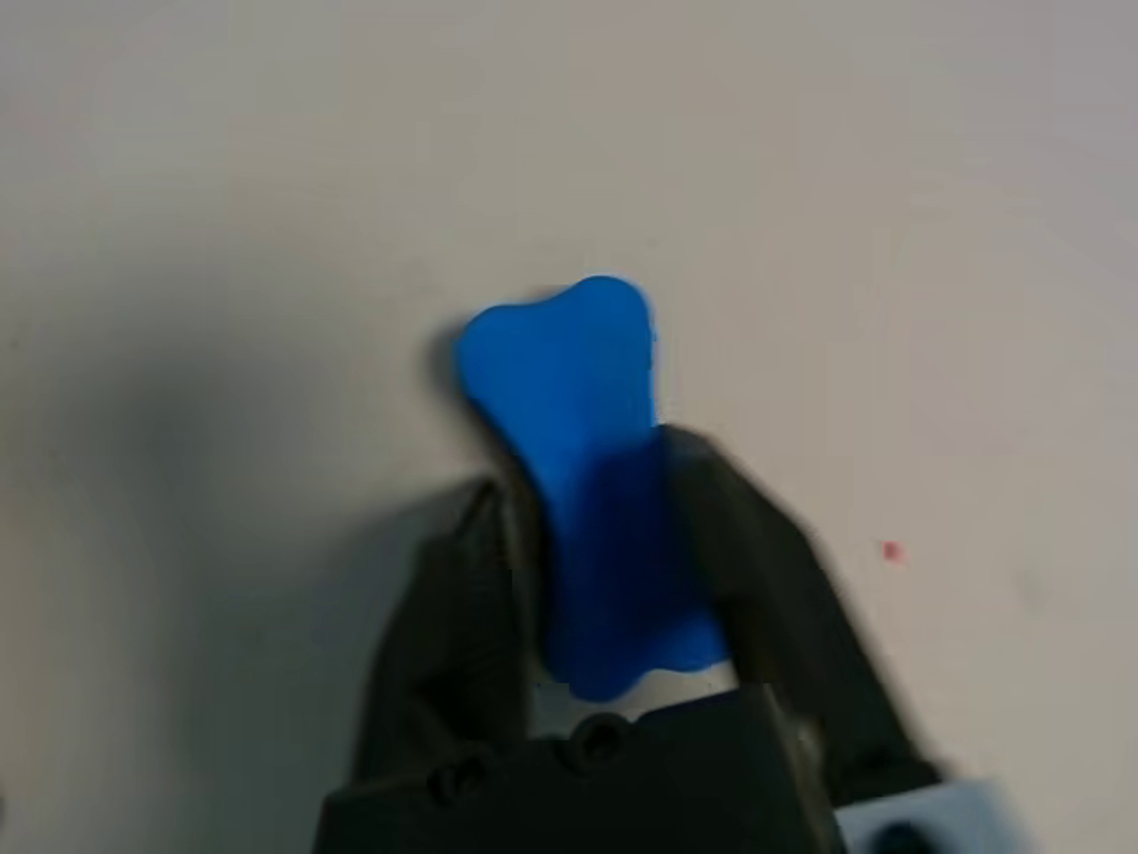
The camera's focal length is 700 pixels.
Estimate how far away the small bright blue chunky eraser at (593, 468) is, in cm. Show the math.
Physical span ≈ 7.1 cm
Edges: (540, 301), (657, 668)
Span in the image = √((657 - 540)² + (668 - 301)²) = 385 px
Distance = focal length · physical span / span in the image = 700 · 7.1 / 385 = 12.9 cm
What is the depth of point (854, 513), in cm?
15.6
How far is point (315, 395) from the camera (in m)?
0.154
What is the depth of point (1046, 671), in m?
0.156
